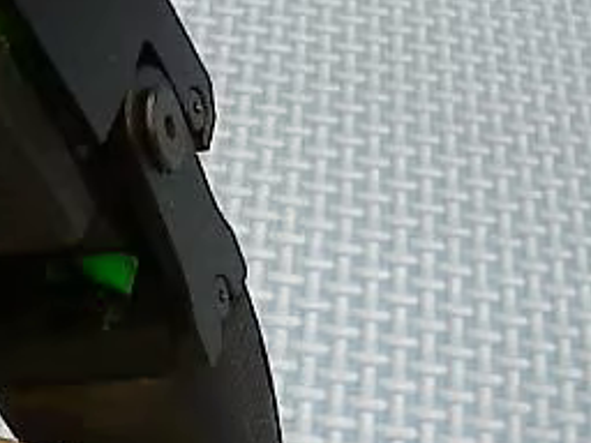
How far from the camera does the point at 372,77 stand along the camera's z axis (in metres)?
0.259

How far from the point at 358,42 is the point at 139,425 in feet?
0.439

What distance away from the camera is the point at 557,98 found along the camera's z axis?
0.264 m

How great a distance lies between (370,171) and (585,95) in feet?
0.163

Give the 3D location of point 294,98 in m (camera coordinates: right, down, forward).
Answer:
(0.000, -0.020, 0.251)

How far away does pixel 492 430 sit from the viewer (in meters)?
0.206

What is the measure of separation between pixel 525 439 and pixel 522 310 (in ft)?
0.081

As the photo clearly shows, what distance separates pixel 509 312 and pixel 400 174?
0.031m

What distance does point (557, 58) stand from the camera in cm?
27.3

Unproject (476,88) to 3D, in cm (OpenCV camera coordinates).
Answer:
(3.1, -2.3, 26.2)

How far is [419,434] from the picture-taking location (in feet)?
0.667

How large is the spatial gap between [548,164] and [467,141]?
1.4 centimetres

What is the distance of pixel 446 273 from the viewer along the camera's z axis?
0.744 feet

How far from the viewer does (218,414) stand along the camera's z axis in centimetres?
14.4

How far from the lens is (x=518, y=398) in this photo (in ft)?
0.692

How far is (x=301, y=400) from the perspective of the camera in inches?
8.04

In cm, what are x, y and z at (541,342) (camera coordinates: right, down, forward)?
(3.6, 1.6, 22.0)
